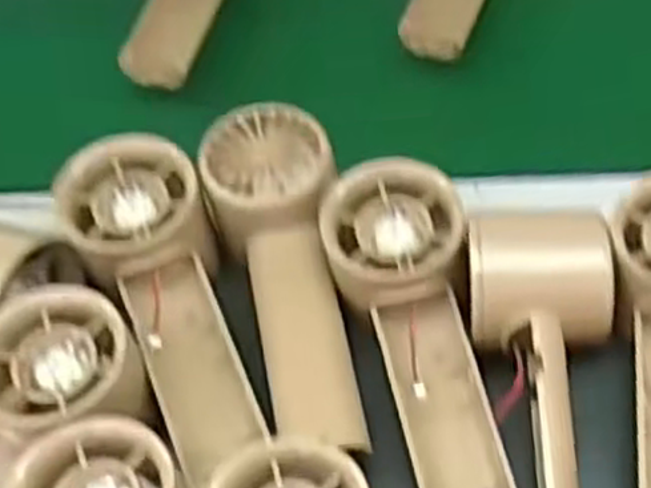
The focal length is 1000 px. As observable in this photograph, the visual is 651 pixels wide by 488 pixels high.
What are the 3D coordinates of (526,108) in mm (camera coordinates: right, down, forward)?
(133, -90, 653)

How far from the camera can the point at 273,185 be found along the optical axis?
42.0 cm

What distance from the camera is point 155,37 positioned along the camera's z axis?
0.52 m

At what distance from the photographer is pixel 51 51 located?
736 millimetres

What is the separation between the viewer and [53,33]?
0.74m

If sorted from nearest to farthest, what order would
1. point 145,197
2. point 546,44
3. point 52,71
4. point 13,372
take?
point 13,372 → point 145,197 → point 546,44 → point 52,71

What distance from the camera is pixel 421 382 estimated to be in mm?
374

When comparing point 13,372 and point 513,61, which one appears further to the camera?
point 513,61

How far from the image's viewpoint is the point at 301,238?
1.370 ft

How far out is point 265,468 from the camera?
0.35 meters

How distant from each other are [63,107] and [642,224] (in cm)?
47.7

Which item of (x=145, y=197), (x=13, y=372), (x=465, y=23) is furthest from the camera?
(x=465, y=23)

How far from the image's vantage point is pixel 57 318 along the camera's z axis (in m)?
0.40

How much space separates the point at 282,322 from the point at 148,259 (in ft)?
0.20

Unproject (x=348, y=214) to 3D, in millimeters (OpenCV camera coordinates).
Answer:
(10, -12, 408)

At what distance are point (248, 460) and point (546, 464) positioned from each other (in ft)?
0.35

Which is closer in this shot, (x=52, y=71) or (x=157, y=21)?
(x=157, y=21)

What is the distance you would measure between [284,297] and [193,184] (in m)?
0.06

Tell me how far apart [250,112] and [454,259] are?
0.11 meters

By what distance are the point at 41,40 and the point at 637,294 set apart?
499 mm

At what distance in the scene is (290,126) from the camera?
0.43 meters

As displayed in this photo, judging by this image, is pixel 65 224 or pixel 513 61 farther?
pixel 513 61

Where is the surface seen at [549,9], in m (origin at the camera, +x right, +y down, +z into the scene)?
(0.141, -0.148, 0.623)
